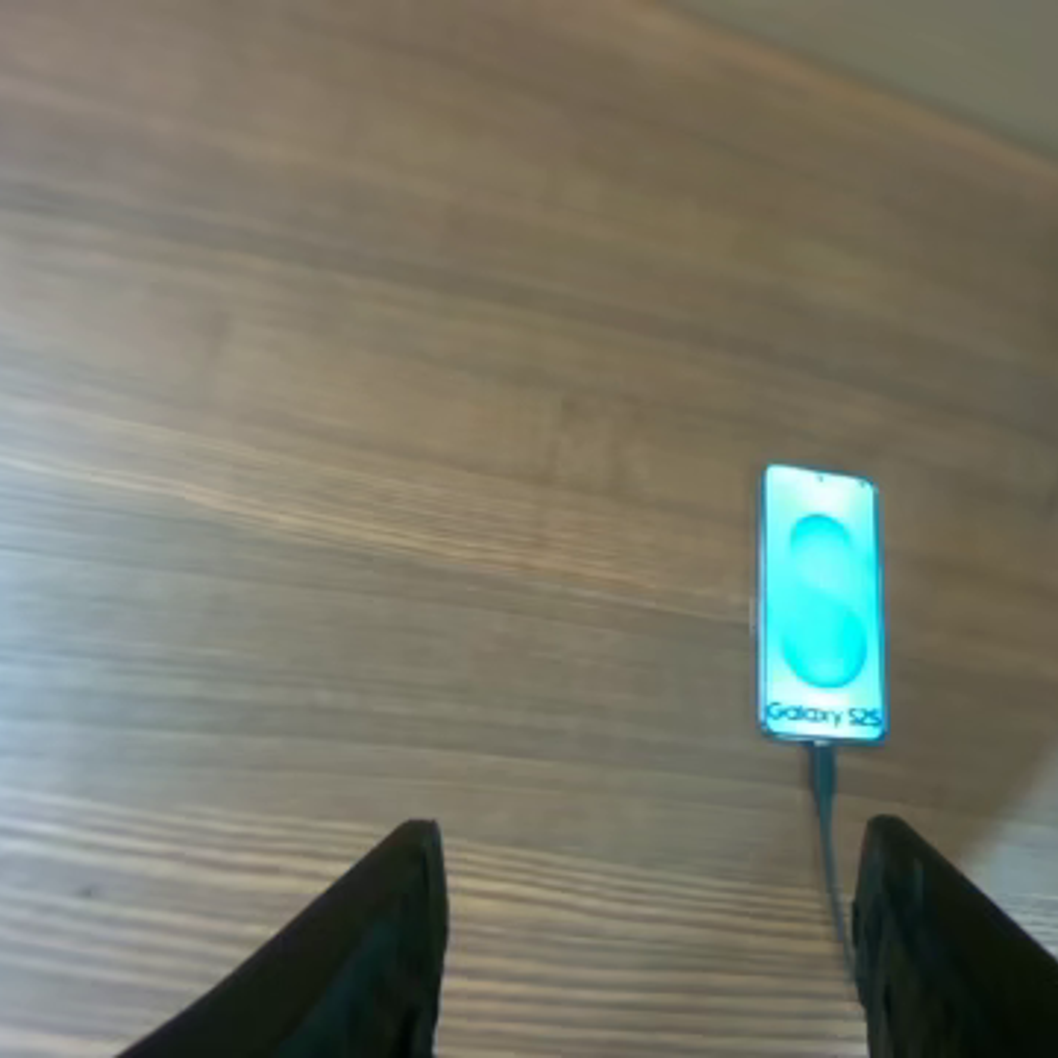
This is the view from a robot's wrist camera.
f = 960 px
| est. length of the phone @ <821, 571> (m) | 0.145 |
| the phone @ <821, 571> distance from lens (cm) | 50.9 |
